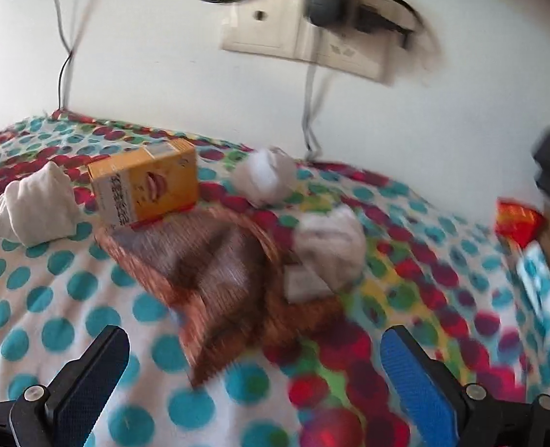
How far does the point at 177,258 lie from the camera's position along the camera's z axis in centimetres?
13.6

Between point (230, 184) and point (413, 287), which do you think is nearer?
point (413, 287)

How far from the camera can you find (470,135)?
26.3 cm

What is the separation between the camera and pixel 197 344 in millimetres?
115

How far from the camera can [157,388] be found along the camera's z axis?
13.2cm

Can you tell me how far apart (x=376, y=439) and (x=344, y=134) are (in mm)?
282

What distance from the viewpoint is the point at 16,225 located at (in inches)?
6.31

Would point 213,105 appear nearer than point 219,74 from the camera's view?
No

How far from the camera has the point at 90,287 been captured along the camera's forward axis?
0.171 m

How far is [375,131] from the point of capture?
29.8cm

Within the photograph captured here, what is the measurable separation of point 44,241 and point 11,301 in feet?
0.190

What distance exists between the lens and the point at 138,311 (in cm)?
16.6

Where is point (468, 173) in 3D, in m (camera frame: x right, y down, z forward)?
(0.220, -0.059, 0.288)

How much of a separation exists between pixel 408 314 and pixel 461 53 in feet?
0.818

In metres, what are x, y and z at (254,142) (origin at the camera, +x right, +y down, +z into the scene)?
(-0.023, -0.095, 0.345)

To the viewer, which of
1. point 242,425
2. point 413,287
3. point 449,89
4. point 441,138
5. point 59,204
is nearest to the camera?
point 242,425

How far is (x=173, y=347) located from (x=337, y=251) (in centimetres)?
11.7

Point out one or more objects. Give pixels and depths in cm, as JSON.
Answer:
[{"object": "brown bag", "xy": [217, 270], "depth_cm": 13.0}]
